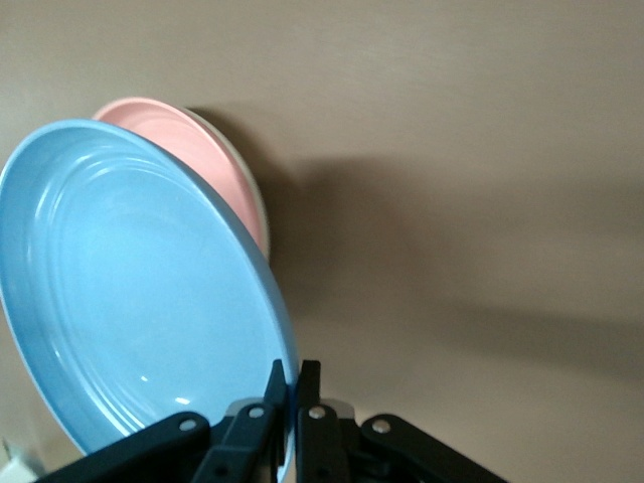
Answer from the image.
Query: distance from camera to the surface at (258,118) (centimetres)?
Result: I'd say 29.1 cm.
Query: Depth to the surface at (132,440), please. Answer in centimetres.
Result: Estimated at 10.5 cm.
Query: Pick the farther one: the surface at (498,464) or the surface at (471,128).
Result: It would be the surface at (498,464).
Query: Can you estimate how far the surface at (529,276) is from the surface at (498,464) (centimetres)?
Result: roughly 14.6 cm
